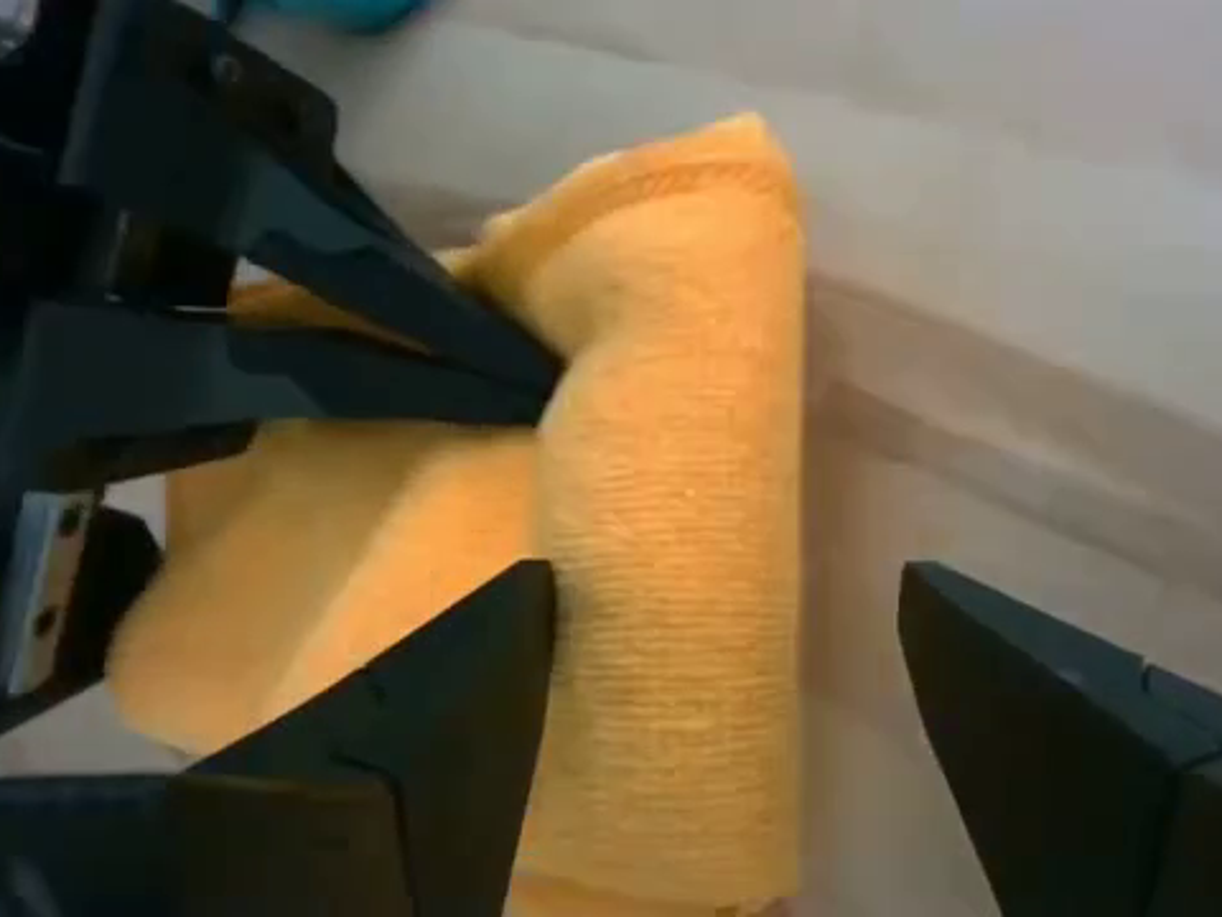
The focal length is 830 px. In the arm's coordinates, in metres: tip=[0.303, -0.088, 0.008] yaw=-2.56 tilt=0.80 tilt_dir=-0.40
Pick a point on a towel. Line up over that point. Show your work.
Towel: pixel (344, 531)
Spot straight below the gripper: (751, 596)
Error right in the image ≈ -0.078 m
Error up in the image ≈ 0.016 m
Image right, in the arm's axes = (cos(yaw), sin(yaw)) = (cos(-2.56), sin(-2.56)) = (-0.836, -0.549)
Image up, in the arm's axes = (-sin(yaw), cos(yaw)) = (0.549, -0.836)
Move = error right × image right + error up × image up = -0.078 × (-0.836, -0.549) + 0.016 × (0.549, -0.836) = (0.074, 0.029) m
Goal = tip + move = (0.303, -0.088) + (0.074, 0.029) = (0.377, -0.059) m
Length of the move = √(0.074² + 0.029²) = 0.079 m
Lined up to begin with (within 0.02 m)? 0.079 ≥ 0.02, so no
